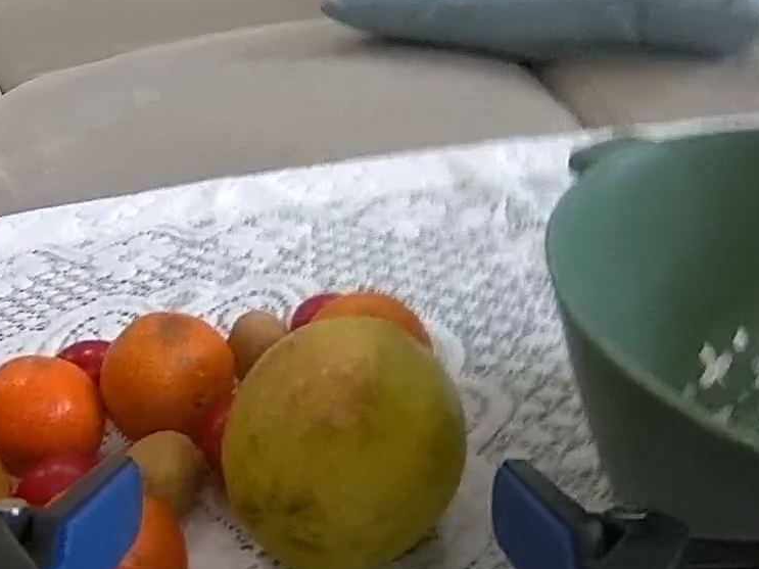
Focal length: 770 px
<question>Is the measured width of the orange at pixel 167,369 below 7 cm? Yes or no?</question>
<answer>yes</answer>
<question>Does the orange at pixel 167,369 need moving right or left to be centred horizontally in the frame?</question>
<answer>right</answer>
